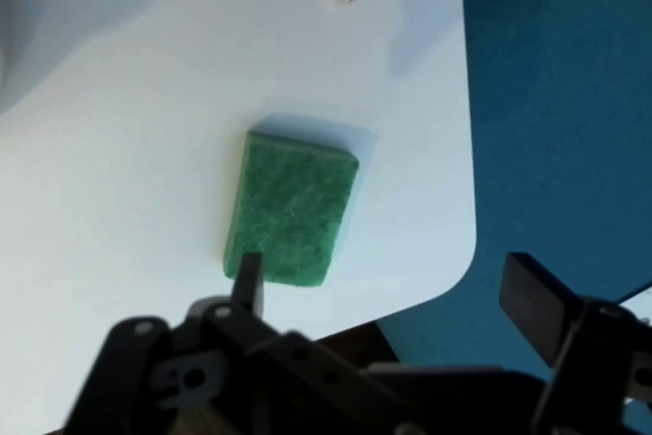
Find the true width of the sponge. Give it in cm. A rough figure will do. About 6 cm
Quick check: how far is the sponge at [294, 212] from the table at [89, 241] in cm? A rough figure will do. About 12 cm
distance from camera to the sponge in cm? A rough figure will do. About 25 cm
